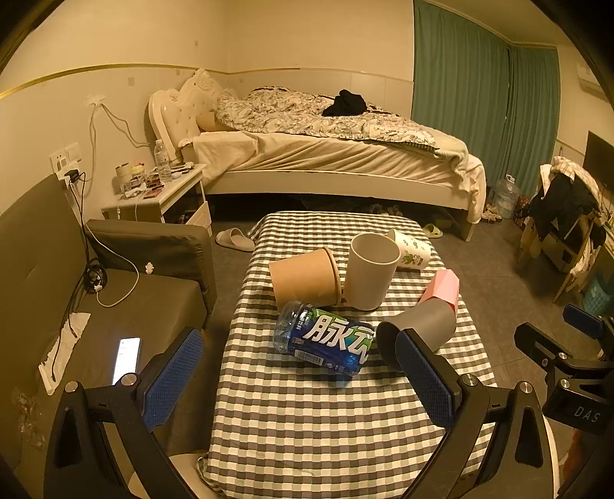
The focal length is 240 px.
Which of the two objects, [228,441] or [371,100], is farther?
[371,100]

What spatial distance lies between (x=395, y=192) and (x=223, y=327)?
1.155 m

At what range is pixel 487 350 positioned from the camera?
758 mm

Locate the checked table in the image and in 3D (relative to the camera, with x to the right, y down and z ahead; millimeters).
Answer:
(307, 402), at (11, 164, 242)

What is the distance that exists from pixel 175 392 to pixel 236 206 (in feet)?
5.451

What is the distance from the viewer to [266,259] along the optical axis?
1.440 ft

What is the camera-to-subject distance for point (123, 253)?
68.2 centimetres

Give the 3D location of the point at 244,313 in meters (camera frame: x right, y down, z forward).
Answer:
(-0.080, 0.076, 0.343)

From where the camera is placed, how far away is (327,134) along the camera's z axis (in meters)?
1.170

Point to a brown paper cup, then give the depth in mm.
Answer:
[304,282], 306 mm

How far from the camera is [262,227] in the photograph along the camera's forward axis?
1.765 ft

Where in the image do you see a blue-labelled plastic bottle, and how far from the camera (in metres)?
[326, 339], 0.245 metres

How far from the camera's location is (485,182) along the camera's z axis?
1116mm

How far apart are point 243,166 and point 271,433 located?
1293 millimetres

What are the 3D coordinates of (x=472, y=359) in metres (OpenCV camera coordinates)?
(0.264, 0.147, 0.263)

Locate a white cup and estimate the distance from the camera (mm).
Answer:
(370, 276), 299 mm

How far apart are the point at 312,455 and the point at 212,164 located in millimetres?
1379

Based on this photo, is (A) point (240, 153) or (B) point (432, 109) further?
(B) point (432, 109)

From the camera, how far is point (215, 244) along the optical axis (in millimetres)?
1337

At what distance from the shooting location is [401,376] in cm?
26.2

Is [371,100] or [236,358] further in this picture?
[371,100]

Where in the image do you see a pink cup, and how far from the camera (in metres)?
(441, 288), 0.303 metres

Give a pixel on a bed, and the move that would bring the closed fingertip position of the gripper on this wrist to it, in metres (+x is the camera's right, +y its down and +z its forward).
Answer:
[326, 153], offset (0.155, -0.626, 1.045)
